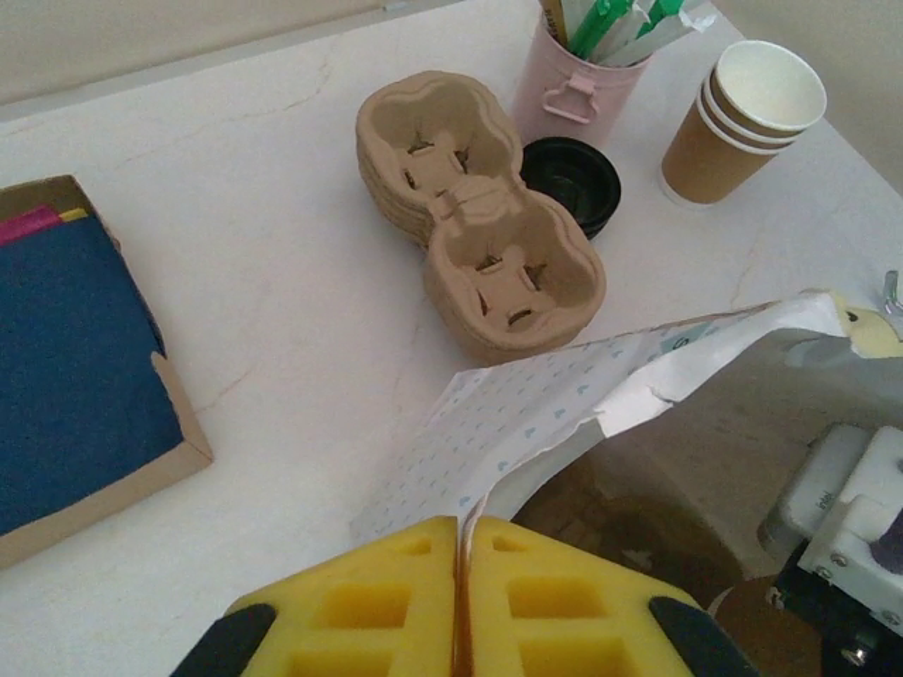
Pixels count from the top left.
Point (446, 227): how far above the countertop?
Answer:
It's 7.7 cm up.
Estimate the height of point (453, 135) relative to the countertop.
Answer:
It's 5.6 cm up.
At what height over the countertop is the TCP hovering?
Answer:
I'd estimate 28.1 cm.
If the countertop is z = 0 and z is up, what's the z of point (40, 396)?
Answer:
Its height is 1.6 cm.
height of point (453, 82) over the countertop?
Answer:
It's 9.0 cm up.
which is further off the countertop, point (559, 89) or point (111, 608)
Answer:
Point (559, 89) is higher.
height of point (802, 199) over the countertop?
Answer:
It's 0.0 cm up.
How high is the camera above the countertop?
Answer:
The camera is at 38.0 cm.
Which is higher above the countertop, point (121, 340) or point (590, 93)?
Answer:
It's point (590, 93).
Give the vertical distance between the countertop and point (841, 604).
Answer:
Its height is 24.8 cm.
